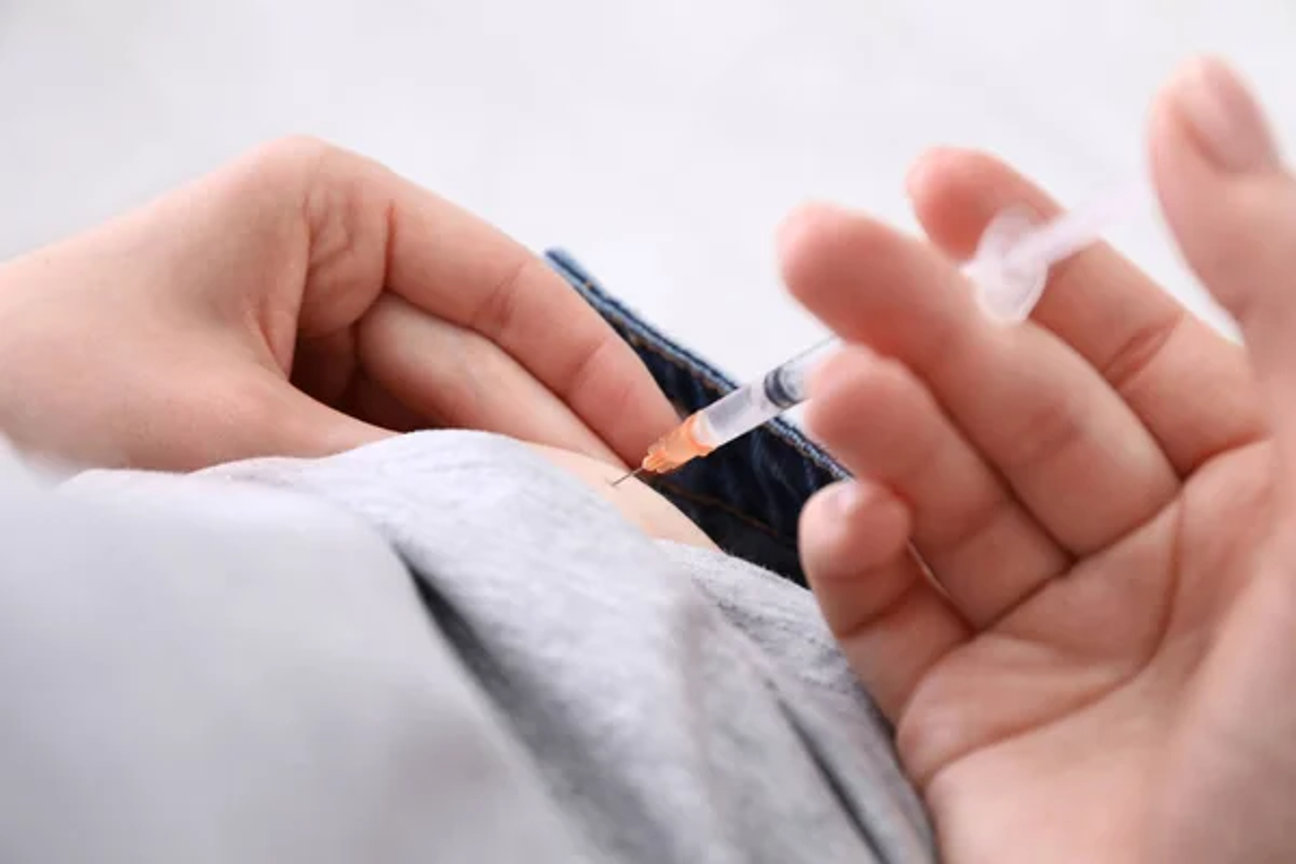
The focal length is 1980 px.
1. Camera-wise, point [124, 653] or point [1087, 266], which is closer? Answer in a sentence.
It looks like point [124, 653] is nearer.
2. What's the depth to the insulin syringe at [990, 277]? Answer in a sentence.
The depth is 35.3 centimetres.
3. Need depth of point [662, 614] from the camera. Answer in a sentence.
I'd say 34.7 centimetres.
